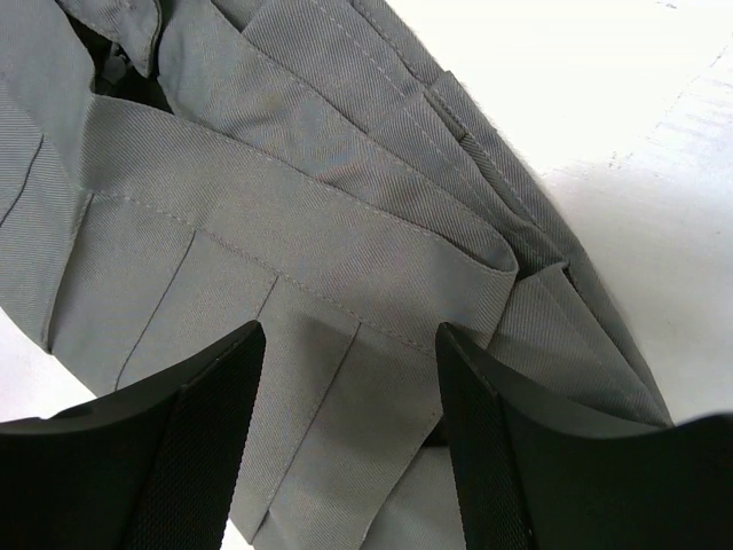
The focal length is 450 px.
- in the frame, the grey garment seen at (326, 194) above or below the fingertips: above
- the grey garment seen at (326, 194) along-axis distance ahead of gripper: 4.1 centimetres
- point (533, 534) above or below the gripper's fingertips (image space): below
